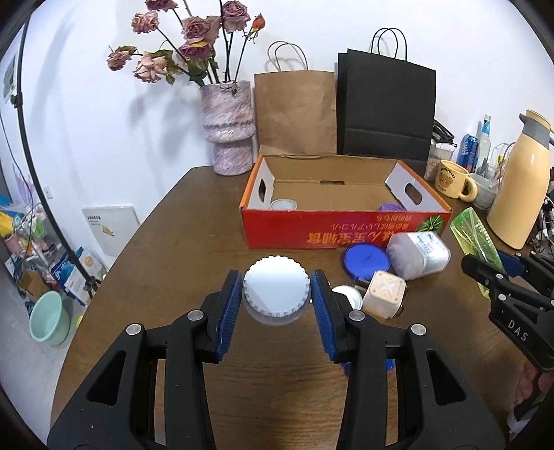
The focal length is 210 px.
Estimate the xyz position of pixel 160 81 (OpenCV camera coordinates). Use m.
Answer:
(-0.350, -0.418, 0.478)

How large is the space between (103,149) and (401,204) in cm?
98.8

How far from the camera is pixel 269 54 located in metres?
0.437

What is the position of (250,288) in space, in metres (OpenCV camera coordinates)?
(-0.013, 0.036, 0.107)

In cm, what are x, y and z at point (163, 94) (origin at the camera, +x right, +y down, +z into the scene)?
(-34.2, -38.1, 50.2)

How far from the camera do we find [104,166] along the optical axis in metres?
0.637

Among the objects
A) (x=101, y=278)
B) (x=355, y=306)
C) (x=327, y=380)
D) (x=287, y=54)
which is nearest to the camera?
(x=327, y=380)

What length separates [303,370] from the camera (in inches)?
6.52

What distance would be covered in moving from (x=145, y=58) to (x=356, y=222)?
0.487 metres

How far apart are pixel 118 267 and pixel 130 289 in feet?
0.205

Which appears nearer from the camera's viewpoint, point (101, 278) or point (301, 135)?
point (301, 135)

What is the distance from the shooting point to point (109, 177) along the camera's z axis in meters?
0.667

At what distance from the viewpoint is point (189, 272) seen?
0.901ft

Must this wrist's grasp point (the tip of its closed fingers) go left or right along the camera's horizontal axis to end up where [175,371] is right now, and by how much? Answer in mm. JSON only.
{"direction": "left", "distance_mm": 28}

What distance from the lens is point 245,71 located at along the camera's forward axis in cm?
46.9

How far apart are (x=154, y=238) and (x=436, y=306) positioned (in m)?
0.451

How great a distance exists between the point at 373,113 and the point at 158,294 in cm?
54.8

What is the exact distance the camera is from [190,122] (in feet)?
1.825

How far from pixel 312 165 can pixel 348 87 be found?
0.206m

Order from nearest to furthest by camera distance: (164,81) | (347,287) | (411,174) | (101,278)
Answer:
(347,287), (411,174), (164,81), (101,278)

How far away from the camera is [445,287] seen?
221mm

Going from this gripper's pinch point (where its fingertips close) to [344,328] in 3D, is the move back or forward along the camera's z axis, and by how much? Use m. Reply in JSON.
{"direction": "back", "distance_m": 0.062}

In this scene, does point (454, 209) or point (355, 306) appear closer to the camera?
point (355, 306)

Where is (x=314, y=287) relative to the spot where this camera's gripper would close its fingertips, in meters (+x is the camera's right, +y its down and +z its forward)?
(0.020, -0.001, -0.030)

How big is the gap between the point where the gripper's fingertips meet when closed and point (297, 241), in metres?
0.166

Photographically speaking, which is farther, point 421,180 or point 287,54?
point 287,54

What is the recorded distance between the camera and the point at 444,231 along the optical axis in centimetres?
31.8
